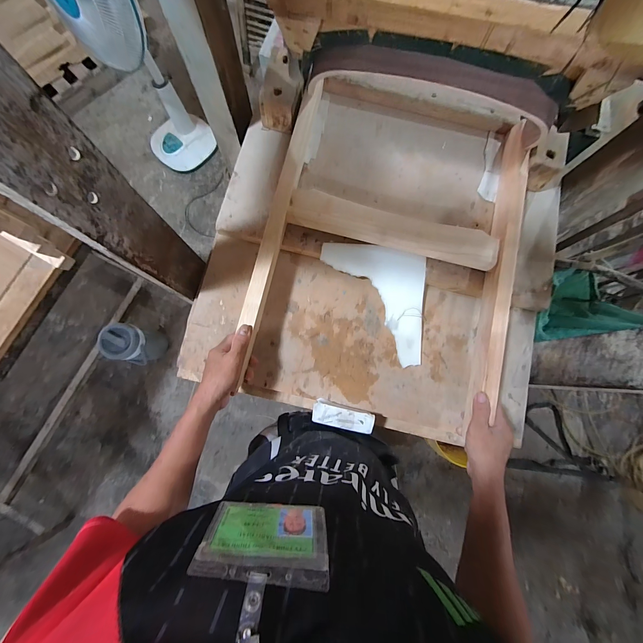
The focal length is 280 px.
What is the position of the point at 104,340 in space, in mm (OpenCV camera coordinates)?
(-901, 79, 1170)

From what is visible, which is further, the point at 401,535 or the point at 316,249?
the point at 316,249

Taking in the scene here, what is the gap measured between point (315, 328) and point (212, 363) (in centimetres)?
23.3

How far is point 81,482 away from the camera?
1346 millimetres

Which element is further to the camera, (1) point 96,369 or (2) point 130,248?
(1) point 96,369

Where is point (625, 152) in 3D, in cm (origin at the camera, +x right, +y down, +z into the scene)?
(60.0, -33.3, 55.4)

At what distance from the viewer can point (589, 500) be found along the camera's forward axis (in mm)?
1395

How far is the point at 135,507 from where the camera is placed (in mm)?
367

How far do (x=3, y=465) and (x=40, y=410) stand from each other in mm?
272

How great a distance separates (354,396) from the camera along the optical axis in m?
0.61

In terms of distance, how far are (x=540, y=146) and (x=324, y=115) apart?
0.48 meters

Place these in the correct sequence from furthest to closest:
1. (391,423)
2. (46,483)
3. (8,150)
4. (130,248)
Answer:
(46,483)
(391,423)
(130,248)
(8,150)

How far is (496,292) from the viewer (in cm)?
55.9

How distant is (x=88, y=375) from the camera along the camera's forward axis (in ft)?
4.44

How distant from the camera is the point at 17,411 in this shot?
1365 millimetres

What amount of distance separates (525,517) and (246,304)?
1.75 meters

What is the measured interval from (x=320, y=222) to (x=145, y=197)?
1.46m

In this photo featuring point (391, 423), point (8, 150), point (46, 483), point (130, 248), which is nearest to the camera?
point (8, 150)

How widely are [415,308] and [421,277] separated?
68 millimetres

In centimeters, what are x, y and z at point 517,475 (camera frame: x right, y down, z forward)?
(99.4, 78.2, 142.4)

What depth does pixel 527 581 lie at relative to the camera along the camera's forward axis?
1.30m

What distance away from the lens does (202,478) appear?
1.33m

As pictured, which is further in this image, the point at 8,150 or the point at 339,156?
the point at 339,156
